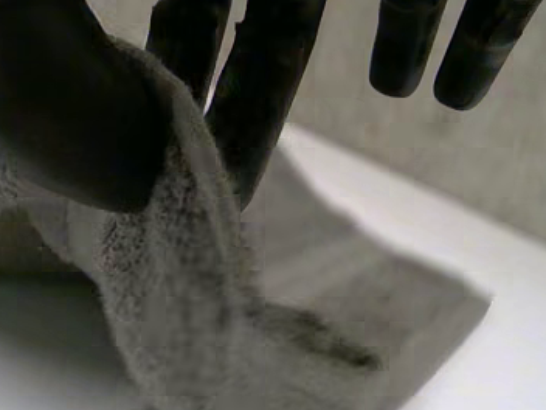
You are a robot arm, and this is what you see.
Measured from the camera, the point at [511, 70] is 0.643 m away.
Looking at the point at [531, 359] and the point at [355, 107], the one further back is the point at [355, 107].
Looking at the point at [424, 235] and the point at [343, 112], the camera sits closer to the point at [424, 235].
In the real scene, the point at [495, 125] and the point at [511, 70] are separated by 0.054 m, point to point.
